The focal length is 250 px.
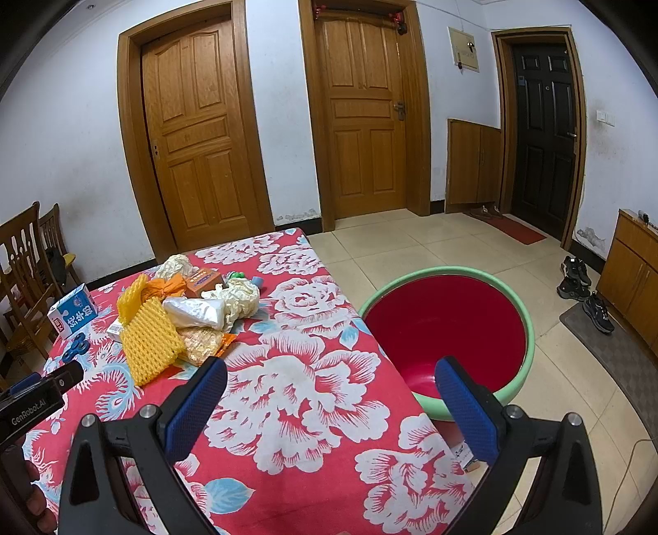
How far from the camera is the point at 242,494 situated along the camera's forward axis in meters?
0.125

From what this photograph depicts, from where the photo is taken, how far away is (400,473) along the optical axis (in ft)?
0.433

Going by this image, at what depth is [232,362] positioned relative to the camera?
23.5 cm

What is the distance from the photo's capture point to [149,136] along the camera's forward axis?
133.6 cm

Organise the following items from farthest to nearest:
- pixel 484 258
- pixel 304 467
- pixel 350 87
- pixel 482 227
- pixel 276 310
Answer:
pixel 482 227 > pixel 350 87 > pixel 484 258 > pixel 276 310 > pixel 304 467

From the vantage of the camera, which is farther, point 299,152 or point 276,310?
point 299,152

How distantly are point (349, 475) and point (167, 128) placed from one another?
2207 mm

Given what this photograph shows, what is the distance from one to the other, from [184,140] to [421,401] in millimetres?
2110

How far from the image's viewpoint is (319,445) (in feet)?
0.521

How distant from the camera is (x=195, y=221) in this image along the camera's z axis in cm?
182.9

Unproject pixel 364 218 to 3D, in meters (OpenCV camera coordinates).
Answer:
(0.294, -0.575, 2.095)

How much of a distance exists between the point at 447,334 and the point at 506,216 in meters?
2.388

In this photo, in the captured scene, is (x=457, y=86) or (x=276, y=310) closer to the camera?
(x=276, y=310)

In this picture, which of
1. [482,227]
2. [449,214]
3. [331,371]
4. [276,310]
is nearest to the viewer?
[331,371]

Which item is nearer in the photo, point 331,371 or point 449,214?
point 331,371

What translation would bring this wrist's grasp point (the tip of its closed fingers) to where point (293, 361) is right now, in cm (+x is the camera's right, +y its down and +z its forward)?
(-3.6, 3.5, 10.2)

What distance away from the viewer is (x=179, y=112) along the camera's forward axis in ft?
4.330

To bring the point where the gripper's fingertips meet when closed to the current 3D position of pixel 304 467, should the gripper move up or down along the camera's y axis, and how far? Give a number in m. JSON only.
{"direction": "down", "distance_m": 0.092}

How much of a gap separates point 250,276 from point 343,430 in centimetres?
27.7

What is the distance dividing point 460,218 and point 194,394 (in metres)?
2.369

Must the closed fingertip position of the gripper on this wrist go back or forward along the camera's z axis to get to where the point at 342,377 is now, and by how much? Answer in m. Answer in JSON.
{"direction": "forward", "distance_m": 0.082}

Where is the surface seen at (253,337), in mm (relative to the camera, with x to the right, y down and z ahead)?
(-84, 56, 264)

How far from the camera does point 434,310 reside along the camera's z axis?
1.343 feet

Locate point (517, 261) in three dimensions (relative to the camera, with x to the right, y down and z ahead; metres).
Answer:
(1.263, -0.168, 1.348)

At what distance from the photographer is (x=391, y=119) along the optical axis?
176.8 centimetres

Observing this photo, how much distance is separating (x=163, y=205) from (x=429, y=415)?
220.9 centimetres

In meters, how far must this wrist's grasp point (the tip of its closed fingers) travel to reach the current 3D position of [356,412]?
0.083
